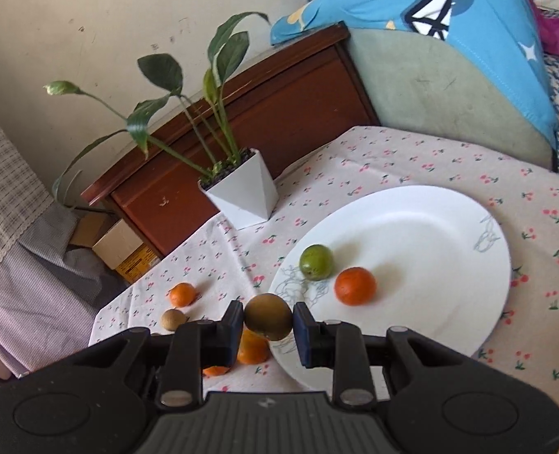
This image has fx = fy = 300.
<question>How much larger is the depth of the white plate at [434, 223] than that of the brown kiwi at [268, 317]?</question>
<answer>Just about 10.9 cm.</answer>
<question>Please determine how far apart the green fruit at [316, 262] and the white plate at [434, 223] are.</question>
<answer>roughly 10.9 cm</answer>
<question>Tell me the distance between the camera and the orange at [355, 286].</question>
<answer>Somewhere near 21.4 cm.</answer>
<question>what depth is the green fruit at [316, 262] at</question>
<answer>Depth: 25.6 cm.</answer>
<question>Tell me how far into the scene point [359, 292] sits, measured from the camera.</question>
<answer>Maybe 21.2 cm.</answer>
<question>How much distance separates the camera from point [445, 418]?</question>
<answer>That's 4.5 cm.</answer>
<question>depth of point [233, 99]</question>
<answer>About 42.2 cm from the camera.</answer>
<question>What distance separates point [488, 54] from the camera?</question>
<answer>Estimated at 22.3 cm.</answer>
